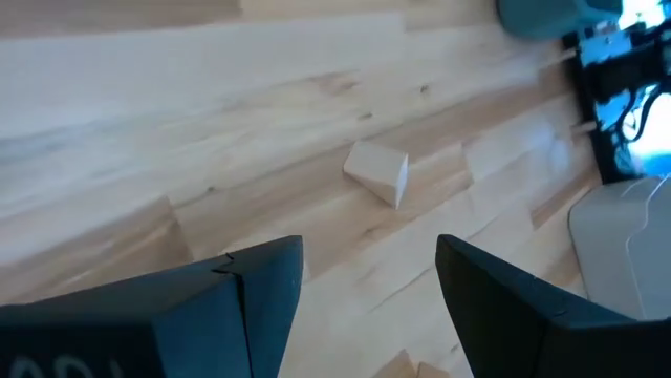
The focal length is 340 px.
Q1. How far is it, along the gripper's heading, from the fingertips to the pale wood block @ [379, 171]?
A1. Roughly 0.140 metres.

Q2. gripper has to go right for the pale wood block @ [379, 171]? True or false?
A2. True

